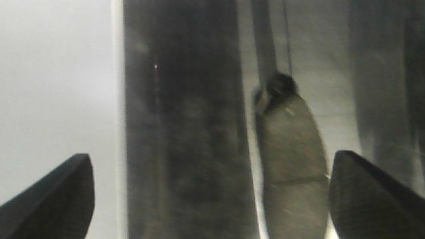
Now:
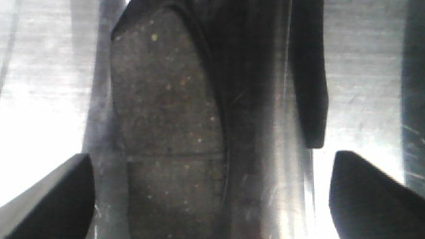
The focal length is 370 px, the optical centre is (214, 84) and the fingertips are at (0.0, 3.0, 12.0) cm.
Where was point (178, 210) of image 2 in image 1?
[304, 219]
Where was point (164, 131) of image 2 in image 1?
[295, 165]
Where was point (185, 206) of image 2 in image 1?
[309, 215]
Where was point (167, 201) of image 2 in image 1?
[297, 213]
